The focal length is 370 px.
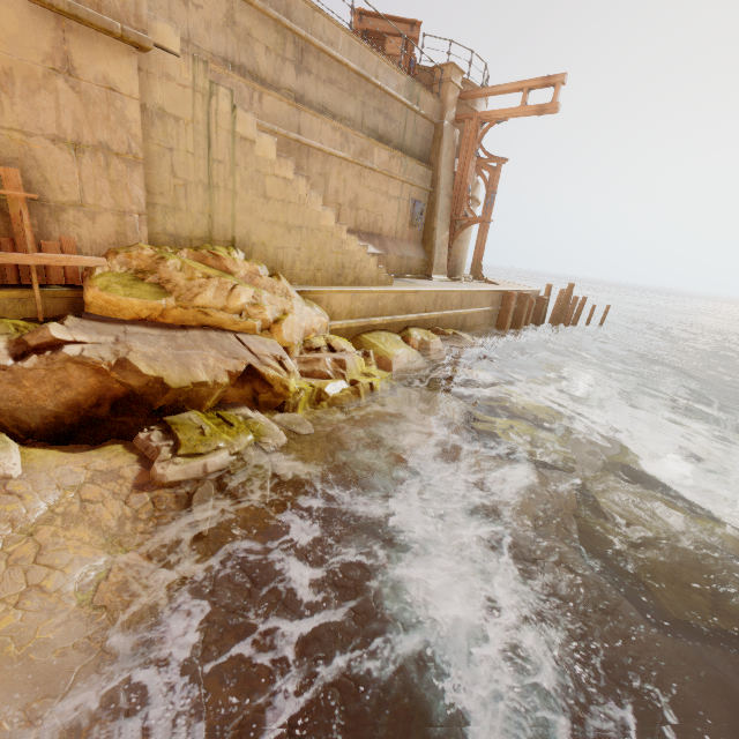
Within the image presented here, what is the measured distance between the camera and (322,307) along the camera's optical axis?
23.6 feet

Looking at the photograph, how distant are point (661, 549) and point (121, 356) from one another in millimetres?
6114

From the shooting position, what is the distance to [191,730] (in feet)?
6.84

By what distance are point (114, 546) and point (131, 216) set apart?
375 cm

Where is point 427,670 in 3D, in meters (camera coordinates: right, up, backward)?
(0.43, -2.19, -2.69)

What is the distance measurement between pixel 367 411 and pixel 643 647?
3970 millimetres

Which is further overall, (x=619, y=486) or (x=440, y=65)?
(x=440, y=65)

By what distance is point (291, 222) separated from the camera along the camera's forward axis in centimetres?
630

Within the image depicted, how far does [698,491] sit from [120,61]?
8.92 metres

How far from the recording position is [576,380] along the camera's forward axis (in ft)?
40.0

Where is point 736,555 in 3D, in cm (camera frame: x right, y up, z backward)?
(402, -204, -405)

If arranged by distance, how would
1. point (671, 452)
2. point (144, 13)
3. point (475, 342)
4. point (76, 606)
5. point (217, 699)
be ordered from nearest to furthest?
point (217, 699) → point (76, 606) → point (144, 13) → point (671, 452) → point (475, 342)

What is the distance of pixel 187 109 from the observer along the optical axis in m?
4.67

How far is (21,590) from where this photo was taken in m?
2.40

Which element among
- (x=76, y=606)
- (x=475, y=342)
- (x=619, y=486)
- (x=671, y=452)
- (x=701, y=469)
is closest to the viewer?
(x=76, y=606)

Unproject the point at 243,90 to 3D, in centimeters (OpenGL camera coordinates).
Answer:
(-260, 573, -759)

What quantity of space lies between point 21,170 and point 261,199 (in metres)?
2.82

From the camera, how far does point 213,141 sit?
16.4 ft

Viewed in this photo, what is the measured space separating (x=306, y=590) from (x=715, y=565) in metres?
4.27

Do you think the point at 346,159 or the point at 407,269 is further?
the point at 407,269

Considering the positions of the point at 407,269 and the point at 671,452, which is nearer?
the point at 671,452

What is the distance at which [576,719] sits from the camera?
8.28 feet

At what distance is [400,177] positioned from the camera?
11.7 meters
